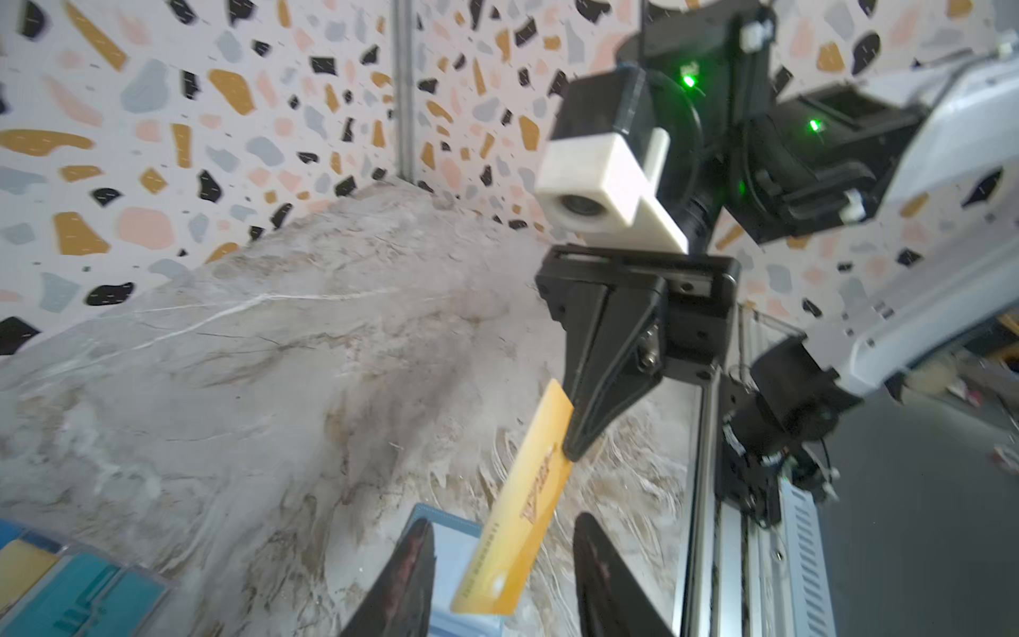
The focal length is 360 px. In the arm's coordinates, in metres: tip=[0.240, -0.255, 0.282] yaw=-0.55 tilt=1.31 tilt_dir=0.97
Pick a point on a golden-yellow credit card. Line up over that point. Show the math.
Golden-yellow credit card: pixel (497, 574)
Where the gripper would land: (475, 605)
Error right in the image ~ 0.008 m
Error up in the image ~ 0.011 m
Image right, in the arm's axes = (cos(yaw), sin(yaw)) = (cos(-0.55), sin(-0.55)) = (0.853, -0.523)
Image up, in the arm's axes = (-sin(yaw), cos(yaw)) = (0.523, 0.853)
Move = error right * image right + error up * image up = 0.008 * (0.853, -0.523) + 0.011 * (0.523, 0.853) = (0.013, 0.005) m
New position = tip + move = (0.240, -0.255) + (0.013, 0.005) = (0.253, -0.250) m
Distance to move = sqrt(0.013**2 + 0.005**2) = 0.014 m
Lined up before the move (within 0.02 m)? 0.014 < 0.02, so yes
